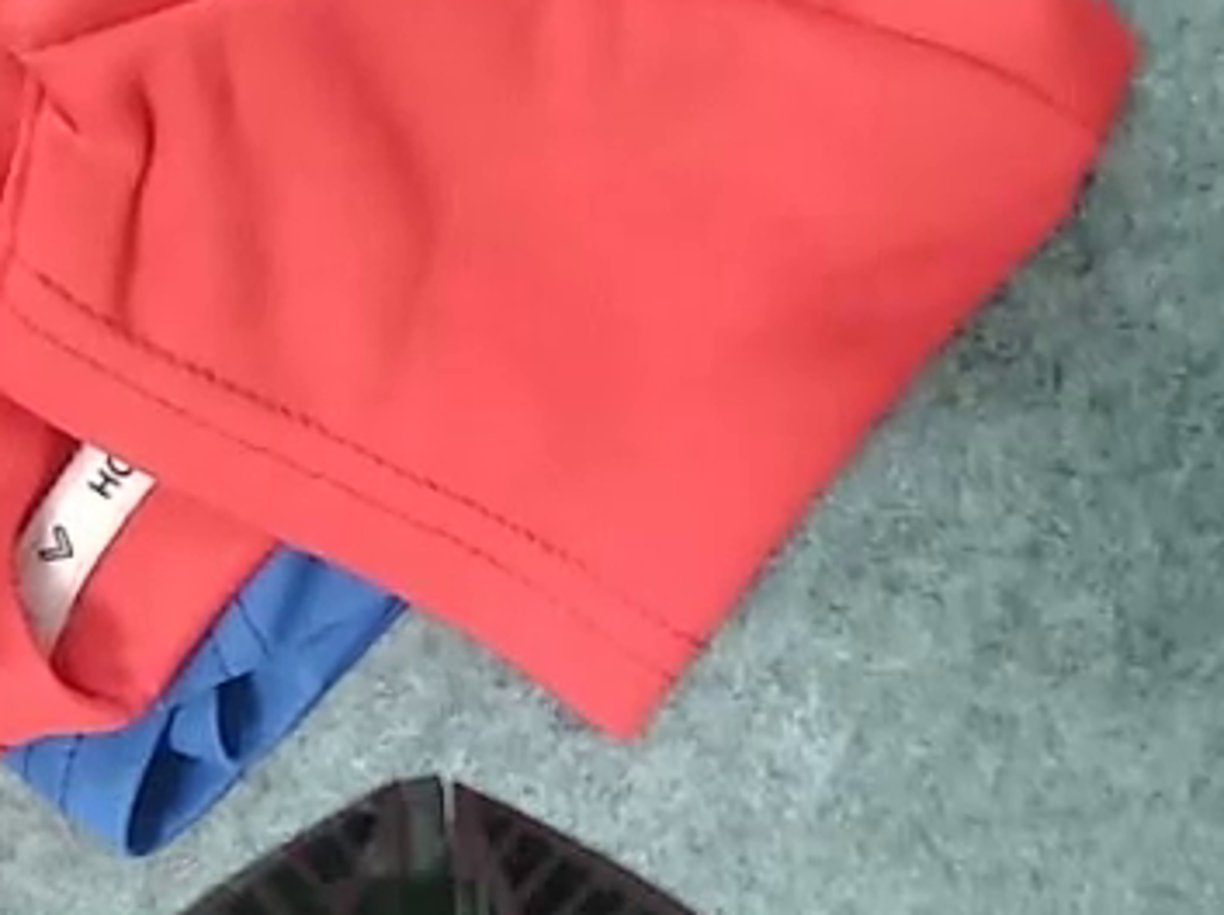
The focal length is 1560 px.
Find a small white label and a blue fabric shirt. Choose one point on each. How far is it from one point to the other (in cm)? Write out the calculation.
Small white label: at (102, 490), depth: about 20.1 cm
Blue fabric shirt: at (140, 778), depth: about 21.8 cm
Offset across the image: about 3.9 cm
Depth offset = 21.8 - 20.1 = 1.7 cm
Distance = sqrt(offset across the image^2 + depth offset^2) = sqrt(3.9^2 + 1.7^2) = 4.3 cm
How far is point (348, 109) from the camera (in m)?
0.17
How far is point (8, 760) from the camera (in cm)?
22.3
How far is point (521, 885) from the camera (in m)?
0.12
